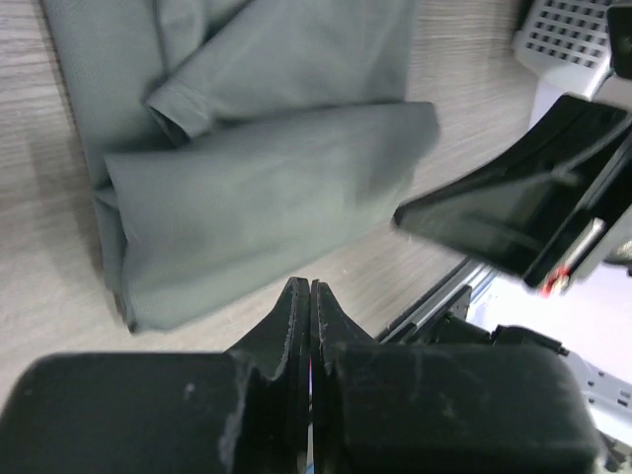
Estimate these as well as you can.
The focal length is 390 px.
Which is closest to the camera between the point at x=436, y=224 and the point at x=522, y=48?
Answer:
The point at x=436, y=224
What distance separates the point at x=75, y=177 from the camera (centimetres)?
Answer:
Approximately 15.6 cm
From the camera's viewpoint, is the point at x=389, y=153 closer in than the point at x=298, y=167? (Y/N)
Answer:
N
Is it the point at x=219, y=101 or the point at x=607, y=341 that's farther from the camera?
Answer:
The point at x=607, y=341
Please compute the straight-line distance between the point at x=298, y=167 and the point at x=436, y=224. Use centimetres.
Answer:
Approximately 8.4 cm
